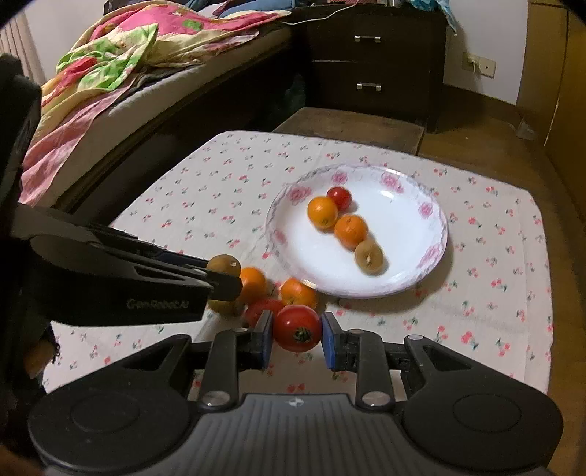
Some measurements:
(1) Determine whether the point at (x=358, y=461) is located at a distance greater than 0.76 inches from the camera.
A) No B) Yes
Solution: B)
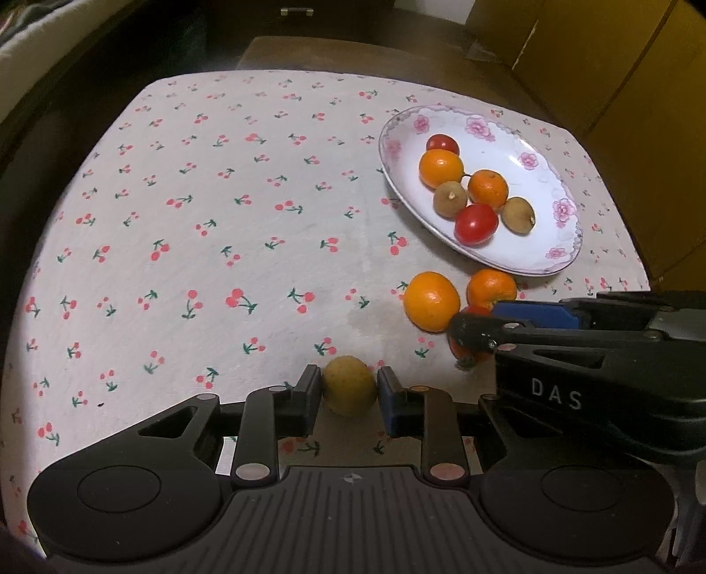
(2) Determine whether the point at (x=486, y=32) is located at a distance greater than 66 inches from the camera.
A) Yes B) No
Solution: B)
